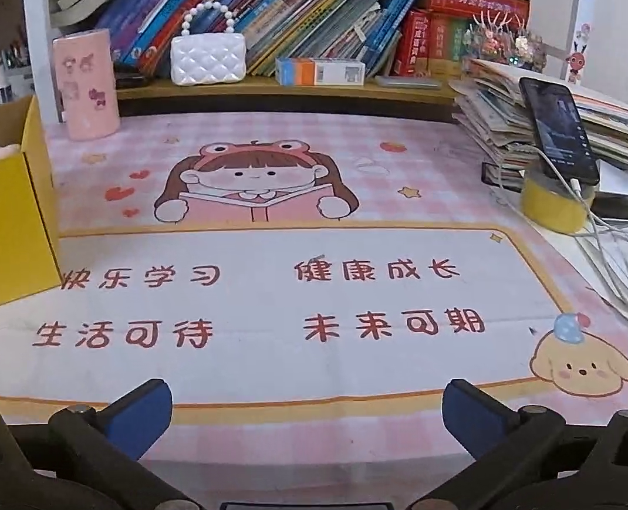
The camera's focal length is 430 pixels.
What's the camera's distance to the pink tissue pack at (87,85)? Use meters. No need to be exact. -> The camera is 0.53 m from the pink tissue pack at (87,85).
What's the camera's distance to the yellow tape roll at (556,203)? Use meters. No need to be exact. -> The camera is 0.42 m from the yellow tape roll at (556,203).
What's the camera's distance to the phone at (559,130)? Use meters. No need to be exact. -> The camera is 0.45 m from the phone at (559,130).
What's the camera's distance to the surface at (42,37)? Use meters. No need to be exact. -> The camera is 0.56 m from the surface at (42,37).
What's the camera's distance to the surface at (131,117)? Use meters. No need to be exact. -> The camera is 0.66 m from the surface at (131,117).
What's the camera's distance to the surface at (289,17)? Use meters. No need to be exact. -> The camera is 0.68 m from the surface at (289,17).
